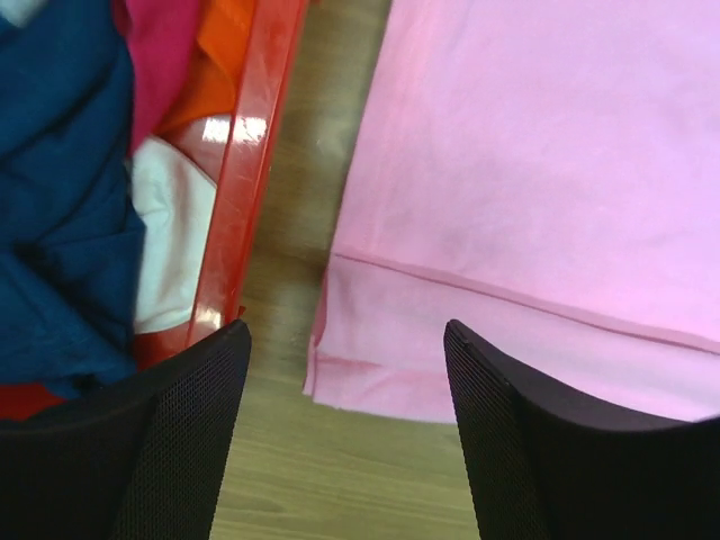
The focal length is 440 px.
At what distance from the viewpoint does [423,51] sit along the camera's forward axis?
8.00 inches

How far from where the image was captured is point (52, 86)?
0.155 m

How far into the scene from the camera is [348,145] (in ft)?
0.700

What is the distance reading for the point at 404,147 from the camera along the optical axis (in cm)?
21.3

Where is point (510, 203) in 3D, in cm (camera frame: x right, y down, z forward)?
(7.4, -3.6, 22.1)

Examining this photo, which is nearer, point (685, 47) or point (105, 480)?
point (105, 480)

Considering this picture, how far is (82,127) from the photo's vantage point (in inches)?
6.57

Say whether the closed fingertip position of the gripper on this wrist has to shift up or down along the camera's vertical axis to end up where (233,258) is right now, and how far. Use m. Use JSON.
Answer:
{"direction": "up", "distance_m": 0.024}

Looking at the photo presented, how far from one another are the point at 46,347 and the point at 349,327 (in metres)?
0.136

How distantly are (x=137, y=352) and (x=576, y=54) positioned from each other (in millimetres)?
262

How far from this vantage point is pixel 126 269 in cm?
19.8

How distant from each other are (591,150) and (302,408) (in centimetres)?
20.2

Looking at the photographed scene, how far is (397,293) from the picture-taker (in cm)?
22.9

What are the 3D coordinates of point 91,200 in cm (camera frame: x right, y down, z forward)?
(-11.2, -3.1, 18.0)

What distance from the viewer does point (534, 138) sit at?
21.4 centimetres

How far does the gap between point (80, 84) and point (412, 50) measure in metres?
0.138

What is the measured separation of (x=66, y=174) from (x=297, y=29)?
108 millimetres

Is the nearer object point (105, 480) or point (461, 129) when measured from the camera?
point (105, 480)

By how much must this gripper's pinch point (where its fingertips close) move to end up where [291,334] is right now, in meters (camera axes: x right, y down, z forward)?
(-0.031, 0.013, 0.085)

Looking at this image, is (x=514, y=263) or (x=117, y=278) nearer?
(x=117, y=278)

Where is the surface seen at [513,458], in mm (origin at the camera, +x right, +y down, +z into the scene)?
(29, 35, 84)

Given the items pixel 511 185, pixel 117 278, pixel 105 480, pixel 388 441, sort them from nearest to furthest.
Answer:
pixel 105 480 → pixel 117 278 → pixel 511 185 → pixel 388 441

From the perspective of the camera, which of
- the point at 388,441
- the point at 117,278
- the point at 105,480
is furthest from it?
the point at 388,441

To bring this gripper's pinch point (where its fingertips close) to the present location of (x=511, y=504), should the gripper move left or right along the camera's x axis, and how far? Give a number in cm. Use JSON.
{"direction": "right", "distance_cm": 3.5}

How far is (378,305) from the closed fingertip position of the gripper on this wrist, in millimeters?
83

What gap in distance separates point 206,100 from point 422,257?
12.6cm

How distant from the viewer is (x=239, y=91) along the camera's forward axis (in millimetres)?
136
